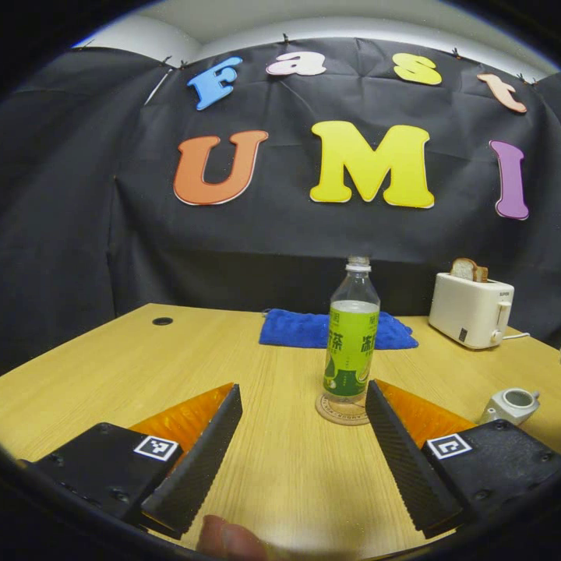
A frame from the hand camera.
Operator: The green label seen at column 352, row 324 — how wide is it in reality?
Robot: Approx. 5.3 centimeters.
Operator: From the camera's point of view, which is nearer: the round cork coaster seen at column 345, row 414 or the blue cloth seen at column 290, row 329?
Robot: The round cork coaster.
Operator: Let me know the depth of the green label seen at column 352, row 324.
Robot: Approx. 25.3 centimeters.
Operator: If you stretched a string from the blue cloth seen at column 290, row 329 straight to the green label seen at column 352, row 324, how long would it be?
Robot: Approx. 27.8 centimeters.
